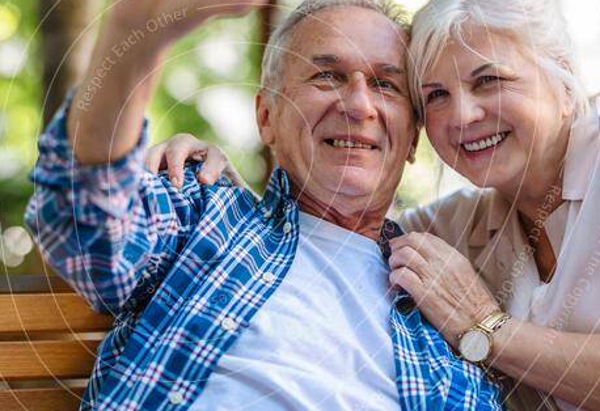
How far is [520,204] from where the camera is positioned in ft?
5.25

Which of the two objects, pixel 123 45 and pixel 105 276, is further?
pixel 105 276

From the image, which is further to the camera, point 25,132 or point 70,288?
point 25,132

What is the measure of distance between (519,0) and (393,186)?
0.29 meters

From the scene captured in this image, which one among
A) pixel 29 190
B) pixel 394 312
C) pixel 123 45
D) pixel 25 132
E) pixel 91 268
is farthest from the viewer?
pixel 25 132

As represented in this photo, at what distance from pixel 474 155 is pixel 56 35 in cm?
144

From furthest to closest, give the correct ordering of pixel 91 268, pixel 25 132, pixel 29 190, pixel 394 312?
pixel 25 132 → pixel 29 190 → pixel 394 312 → pixel 91 268

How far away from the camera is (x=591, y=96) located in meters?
1.63

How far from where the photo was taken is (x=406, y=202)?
308 cm

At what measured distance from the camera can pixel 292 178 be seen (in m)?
1.55

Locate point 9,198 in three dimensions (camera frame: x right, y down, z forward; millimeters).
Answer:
(-866, -21, 3395)

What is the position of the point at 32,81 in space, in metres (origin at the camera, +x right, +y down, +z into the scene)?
(-1.16, -0.54, 4.93)

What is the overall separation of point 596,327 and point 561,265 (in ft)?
0.30

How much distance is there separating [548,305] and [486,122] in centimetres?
25

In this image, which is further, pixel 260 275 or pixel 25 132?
pixel 25 132

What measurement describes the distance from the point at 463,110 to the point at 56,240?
577 mm

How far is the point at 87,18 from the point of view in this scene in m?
2.67

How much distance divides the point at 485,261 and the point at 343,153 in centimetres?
28

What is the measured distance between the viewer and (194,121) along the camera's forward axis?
482cm

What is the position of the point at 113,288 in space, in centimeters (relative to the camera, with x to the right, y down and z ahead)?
(-21, 9, 129)

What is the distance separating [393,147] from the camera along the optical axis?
1.51 metres

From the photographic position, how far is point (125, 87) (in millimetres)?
1009

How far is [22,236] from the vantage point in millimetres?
3355
